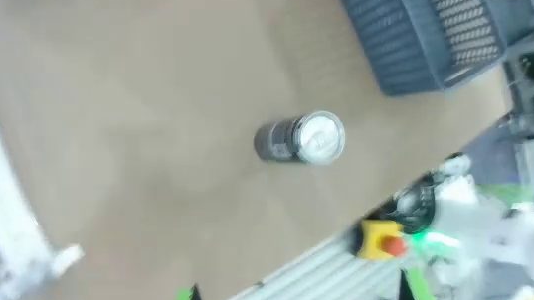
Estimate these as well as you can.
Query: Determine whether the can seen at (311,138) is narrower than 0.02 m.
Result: no
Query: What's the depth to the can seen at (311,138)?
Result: 365 mm, roughly.
